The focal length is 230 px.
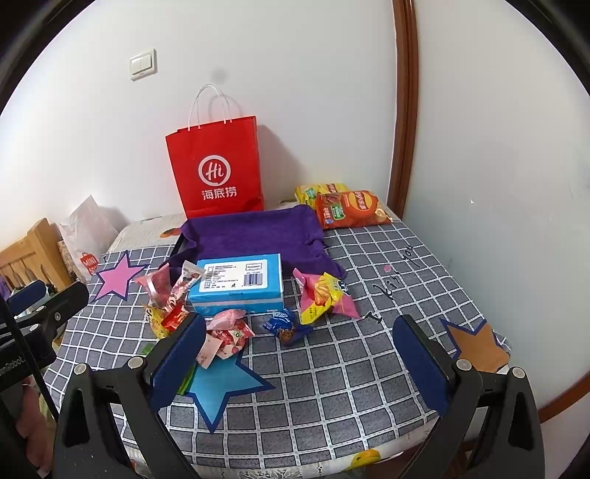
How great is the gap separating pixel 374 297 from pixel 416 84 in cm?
66.3

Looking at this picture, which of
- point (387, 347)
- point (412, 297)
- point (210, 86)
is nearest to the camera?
point (387, 347)

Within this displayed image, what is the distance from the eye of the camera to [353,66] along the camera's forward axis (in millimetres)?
502

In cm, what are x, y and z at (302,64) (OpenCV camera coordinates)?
(1.0, -52.5, 48.2)

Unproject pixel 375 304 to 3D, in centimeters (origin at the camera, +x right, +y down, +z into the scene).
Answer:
(13.3, 9.5, 37.5)

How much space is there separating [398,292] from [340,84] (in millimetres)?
593

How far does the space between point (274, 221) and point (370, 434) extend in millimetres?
508

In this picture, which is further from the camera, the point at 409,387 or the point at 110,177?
the point at 110,177

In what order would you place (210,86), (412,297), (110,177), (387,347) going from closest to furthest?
(387,347)
(412,297)
(210,86)
(110,177)

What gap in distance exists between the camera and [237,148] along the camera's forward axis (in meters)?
0.496

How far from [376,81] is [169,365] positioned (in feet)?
2.619

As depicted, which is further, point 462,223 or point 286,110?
point 286,110

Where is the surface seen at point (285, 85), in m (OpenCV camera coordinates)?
(-0.039, -0.467, 0.516)

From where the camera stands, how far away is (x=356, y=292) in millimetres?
401

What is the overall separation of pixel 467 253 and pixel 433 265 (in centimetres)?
16.8

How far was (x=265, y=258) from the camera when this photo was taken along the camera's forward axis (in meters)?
0.394

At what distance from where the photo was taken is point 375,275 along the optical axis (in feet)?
1.420

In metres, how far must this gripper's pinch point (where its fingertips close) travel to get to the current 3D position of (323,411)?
0.205

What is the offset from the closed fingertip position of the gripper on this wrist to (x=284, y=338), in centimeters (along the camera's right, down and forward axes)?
(-2.3, 9.7, 19.6)

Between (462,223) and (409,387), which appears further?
(462,223)

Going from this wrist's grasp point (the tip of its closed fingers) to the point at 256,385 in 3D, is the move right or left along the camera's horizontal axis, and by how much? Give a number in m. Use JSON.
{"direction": "left", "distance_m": 0.059}

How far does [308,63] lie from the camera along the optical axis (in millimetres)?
481

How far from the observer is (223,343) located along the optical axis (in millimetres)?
309

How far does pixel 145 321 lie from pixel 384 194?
83.7 cm

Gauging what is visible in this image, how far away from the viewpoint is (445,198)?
55.2 cm

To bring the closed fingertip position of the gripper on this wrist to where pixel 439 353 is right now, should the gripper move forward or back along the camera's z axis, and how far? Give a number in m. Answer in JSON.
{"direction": "back", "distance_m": 0.060}

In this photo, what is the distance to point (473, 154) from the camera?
1.328 feet
